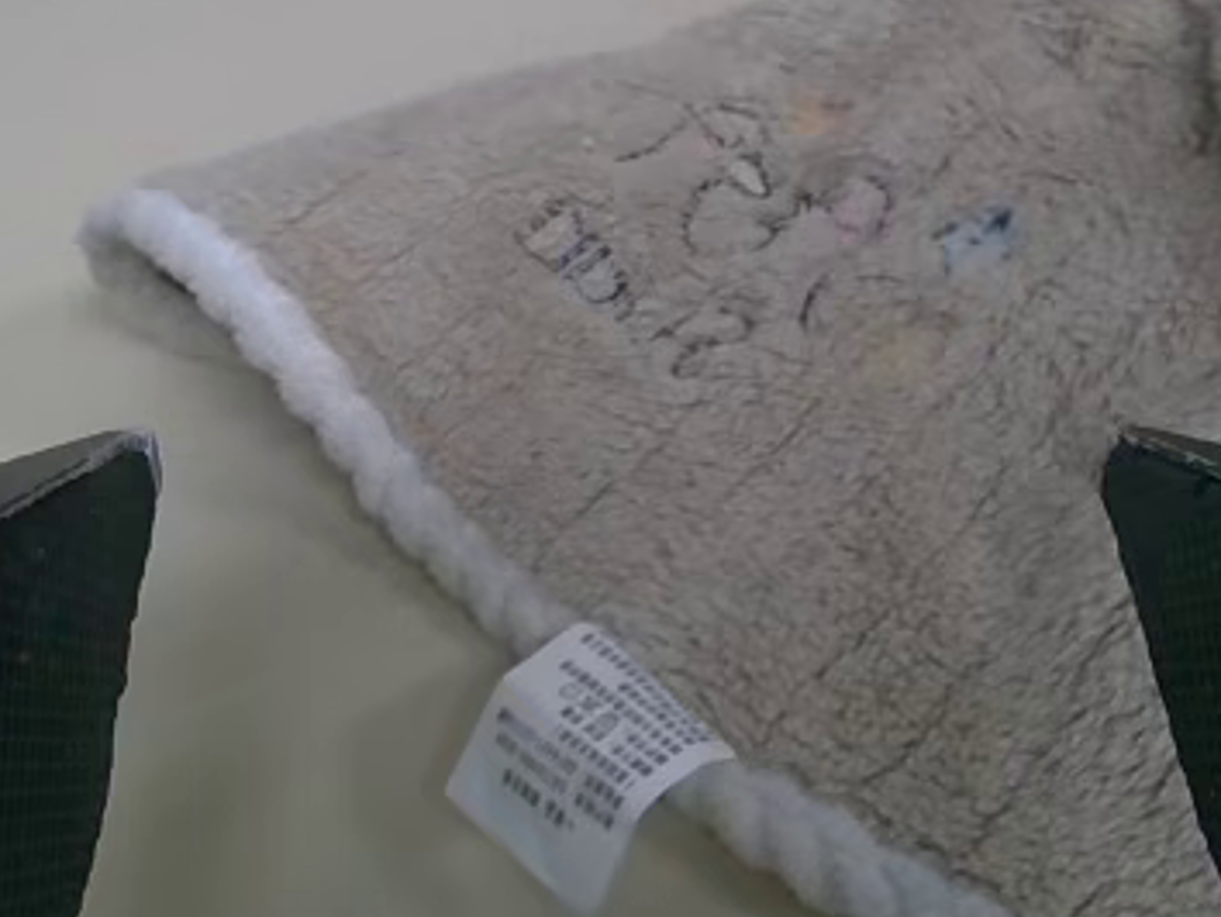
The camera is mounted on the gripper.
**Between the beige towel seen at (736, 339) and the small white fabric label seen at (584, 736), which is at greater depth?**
the beige towel

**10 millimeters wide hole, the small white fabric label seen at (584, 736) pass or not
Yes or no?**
no

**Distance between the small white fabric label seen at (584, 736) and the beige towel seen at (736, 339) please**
approx. 5.8 centimeters

